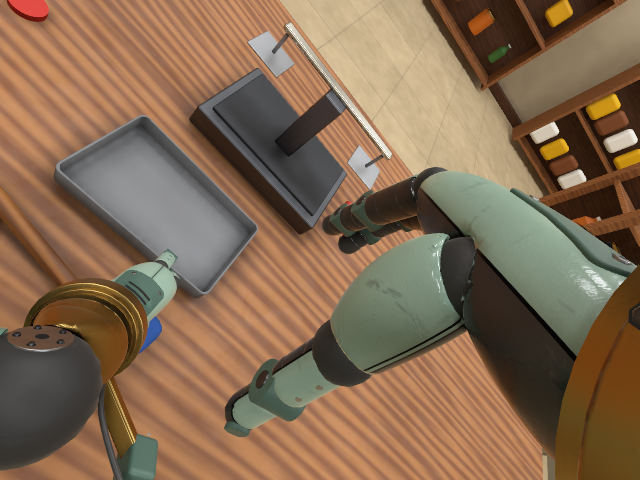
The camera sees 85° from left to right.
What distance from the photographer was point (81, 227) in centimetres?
40.1

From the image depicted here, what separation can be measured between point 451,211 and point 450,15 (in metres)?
5.368

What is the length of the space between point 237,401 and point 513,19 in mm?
5429

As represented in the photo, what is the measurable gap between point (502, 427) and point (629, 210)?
1906 millimetres

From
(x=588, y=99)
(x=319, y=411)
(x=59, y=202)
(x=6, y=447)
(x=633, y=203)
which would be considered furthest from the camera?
(x=588, y=99)

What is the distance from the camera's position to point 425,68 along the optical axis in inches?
140.66

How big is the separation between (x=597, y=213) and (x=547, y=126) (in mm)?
2616

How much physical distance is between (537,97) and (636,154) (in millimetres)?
1421

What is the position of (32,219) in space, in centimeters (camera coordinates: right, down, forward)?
(-30.8, -2.2, 37.3)

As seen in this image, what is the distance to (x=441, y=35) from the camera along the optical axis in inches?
169.82

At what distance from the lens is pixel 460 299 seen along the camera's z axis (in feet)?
0.241

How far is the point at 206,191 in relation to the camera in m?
0.518

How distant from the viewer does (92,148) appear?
0.417 meters

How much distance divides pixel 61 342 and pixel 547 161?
20.141 ft

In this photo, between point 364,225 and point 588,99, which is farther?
point 588,99

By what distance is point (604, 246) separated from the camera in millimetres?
63

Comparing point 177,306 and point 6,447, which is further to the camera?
point 177,306

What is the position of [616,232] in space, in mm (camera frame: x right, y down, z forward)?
(2116, -54, 2486)

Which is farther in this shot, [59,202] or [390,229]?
[59,202]

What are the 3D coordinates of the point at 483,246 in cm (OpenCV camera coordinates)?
(3.3, 0.1, 7.1)

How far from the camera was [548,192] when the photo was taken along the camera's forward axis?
17.891 ft

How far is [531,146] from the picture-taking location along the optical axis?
5045mm

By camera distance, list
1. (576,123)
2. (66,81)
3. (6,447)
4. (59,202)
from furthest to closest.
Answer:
(576,123) → (66,81) → (59,202) → (6,447)
